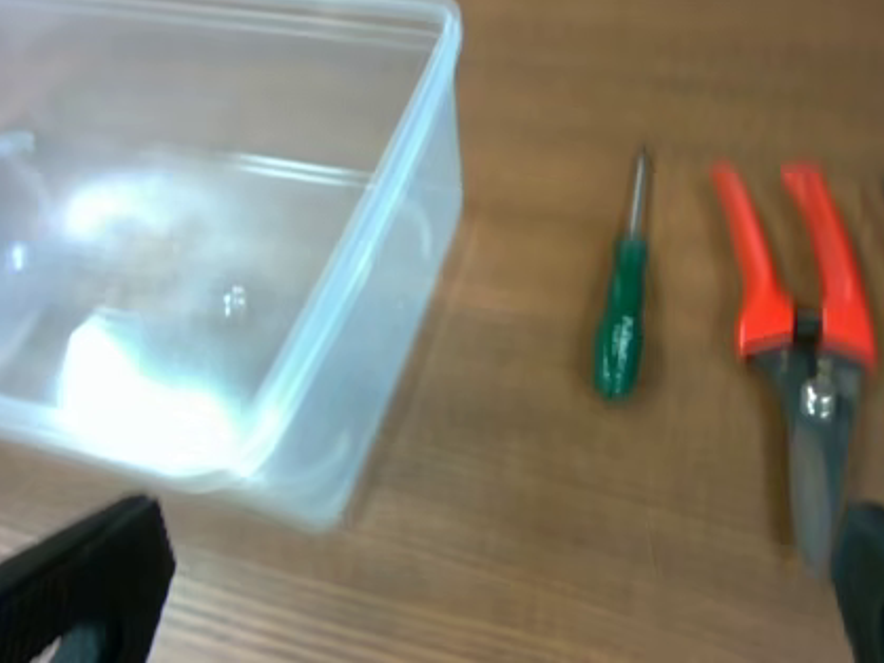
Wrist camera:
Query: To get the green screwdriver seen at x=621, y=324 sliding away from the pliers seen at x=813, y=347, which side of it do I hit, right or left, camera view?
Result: Right.
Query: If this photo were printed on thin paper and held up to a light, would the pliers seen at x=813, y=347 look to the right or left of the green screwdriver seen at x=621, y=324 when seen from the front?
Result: Right.
